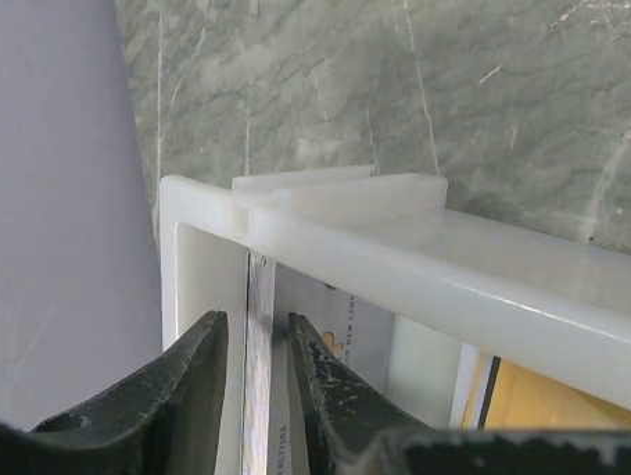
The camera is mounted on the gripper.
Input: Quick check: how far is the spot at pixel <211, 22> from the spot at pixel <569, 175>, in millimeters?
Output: 167 mm
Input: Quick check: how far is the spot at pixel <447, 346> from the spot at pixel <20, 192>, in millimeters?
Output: 236 mm
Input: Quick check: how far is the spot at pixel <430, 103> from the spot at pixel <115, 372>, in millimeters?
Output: 239 mm
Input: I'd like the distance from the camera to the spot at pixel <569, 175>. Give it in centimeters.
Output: 14.5 cm
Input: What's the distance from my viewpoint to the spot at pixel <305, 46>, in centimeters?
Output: 20.4 cm
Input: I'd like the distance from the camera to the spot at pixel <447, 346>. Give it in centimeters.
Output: 16.6 cm
